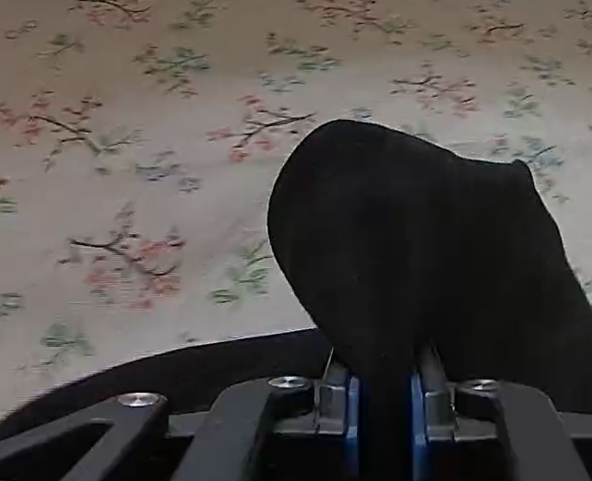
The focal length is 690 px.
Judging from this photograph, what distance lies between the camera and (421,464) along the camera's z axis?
0.319ft

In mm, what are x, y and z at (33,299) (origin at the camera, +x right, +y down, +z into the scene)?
(-111, 26, 277)

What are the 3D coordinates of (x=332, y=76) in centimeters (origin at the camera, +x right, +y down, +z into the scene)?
(2.0, -9.4, 38.9)

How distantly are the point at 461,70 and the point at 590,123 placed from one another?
8.9cm

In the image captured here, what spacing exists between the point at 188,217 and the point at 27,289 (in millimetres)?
80

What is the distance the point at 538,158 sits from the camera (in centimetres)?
36.8

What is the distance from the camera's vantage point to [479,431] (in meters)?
0.10

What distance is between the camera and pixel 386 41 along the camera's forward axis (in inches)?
16.55

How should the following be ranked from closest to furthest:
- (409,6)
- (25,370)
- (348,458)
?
(348,458)
(25,370)
(409,6)

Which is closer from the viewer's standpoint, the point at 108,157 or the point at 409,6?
the point at 108,157

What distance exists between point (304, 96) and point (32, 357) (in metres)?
0.20

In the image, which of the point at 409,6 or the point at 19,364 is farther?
the point at 409,6

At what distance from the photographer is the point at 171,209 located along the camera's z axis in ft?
1.03

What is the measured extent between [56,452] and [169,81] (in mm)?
310

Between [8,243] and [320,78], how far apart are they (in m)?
0.20

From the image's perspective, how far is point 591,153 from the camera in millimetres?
381

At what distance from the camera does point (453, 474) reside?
3.78 inches

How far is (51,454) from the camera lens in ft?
0.28

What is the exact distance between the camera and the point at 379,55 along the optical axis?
0.41 meters

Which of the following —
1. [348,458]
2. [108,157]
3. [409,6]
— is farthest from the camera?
[409,6]

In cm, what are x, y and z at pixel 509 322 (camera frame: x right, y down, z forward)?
(4.9, 2.0, 15.5)

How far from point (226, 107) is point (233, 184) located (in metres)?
0.06
